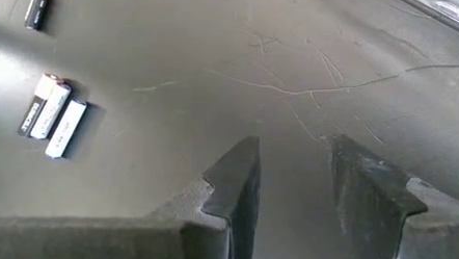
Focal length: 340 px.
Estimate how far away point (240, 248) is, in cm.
8.2
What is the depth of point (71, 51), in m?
0.26
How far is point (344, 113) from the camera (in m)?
0.16
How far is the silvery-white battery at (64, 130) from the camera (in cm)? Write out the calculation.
Actual size: about 4.5 cm
Edge pixels: (51, 157), (80, 101)
Apparent size = sqrt((80 - 51)^2 + (157 - 101)^2) = 63 px
Distance = focal length * actual size / apparent size = 340 * 4.5 / 63 = 24.3 cm
